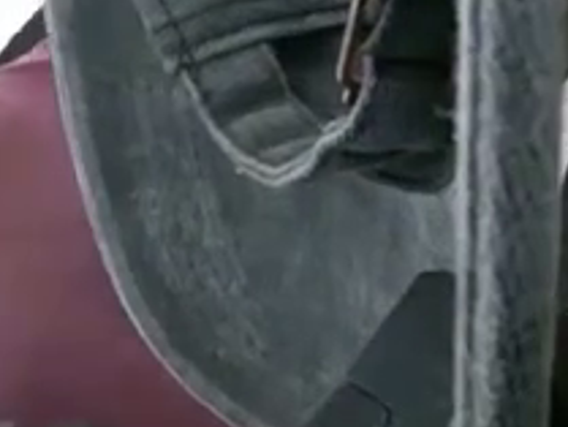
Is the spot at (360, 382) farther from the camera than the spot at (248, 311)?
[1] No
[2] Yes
[1]
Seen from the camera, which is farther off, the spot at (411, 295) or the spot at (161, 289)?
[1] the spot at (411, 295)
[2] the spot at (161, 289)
[2]
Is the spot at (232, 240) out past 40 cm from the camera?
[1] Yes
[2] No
[2]
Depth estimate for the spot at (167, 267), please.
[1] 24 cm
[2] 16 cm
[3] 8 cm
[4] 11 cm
[2]
